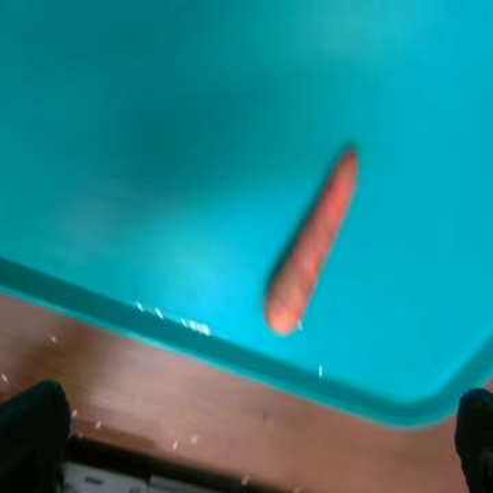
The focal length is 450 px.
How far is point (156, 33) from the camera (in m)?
0.24
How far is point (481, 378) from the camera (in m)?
0.35
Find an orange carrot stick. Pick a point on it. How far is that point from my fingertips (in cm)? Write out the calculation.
Where the fingertips would meet: at (260, 405), depth ≈ 9.5 cm
Orange carrot stick: at (292, 288), depth ≈ 29.0 cm
Forward = object depth - fingertip depth = 29.0 - 9.5 = 19.5 cm
Right of the fingertips ≈ 1.9 cm
Down from the fingertips ≈ -0.8 cm
Total distance = √(forward² + right² + down²) = √(19.5² + 1.9² + (-0.8)²) = 19.6 cm
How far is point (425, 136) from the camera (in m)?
0.27
